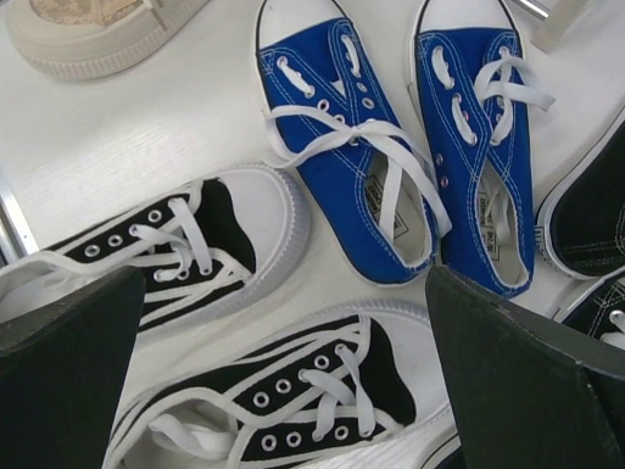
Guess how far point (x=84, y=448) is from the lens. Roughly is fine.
11 centimetres

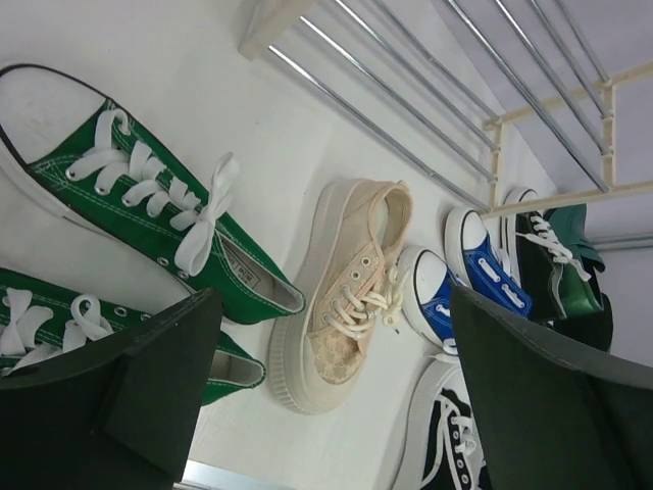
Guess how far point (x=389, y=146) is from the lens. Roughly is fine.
53 centimetres

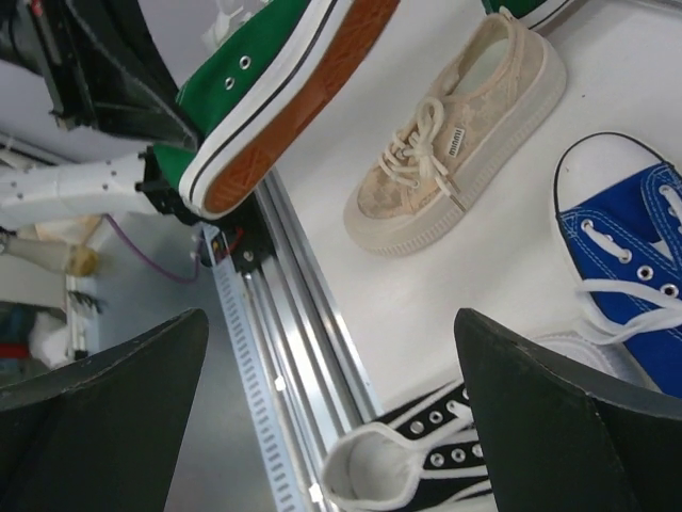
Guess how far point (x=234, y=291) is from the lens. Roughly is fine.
58 centimetres

